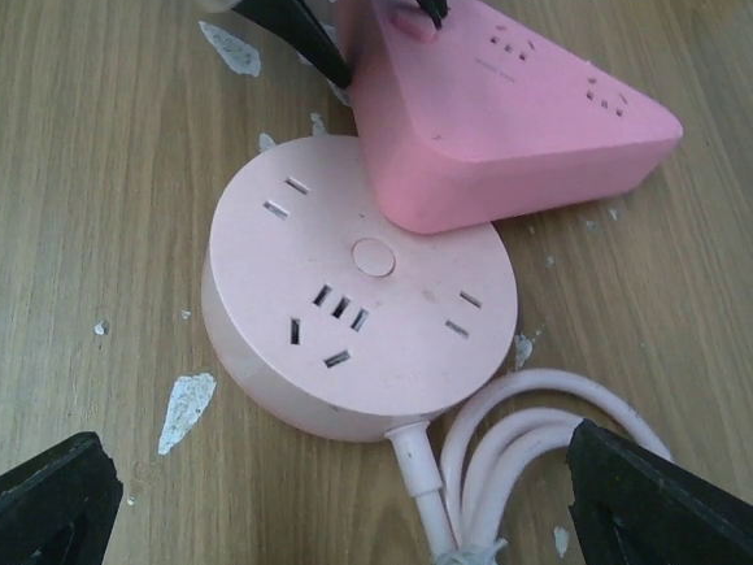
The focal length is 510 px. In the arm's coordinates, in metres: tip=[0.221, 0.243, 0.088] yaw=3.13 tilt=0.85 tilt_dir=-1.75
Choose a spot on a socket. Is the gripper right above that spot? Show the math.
Socket: pixel (358, 325)
Going straight down, the gripper lands at: (298, 471)
Gap right in the picture: about 0.014 m
Gap up in the picture: about 0.040 m
Picture right, in the arm's axes = (cos(yaw), sin(yaw)) = (cos(3.13), sin(3.13)) = (-1.000, 0.012)
Picture up, in the arm's axes = (-sin(yaw), cos(yaw)) = (-0.012, -1.000)
Move = gap right * picture right + gap up * picture up = 0.014 * (-1.000, 0.012) + 0.040 * (-0.012, -1.000) = (-0.014, -0.040) m
New position = tip + move = (0.221, 0.243) + (-0.014, -0.040) = (0.207, 0.203) m
Length of the move = sqrt((-0.014)^2 + (-0.040)^2) = 0.042 m
Lined up (within 0.02 m)? 0.042 >= 0.02, so no
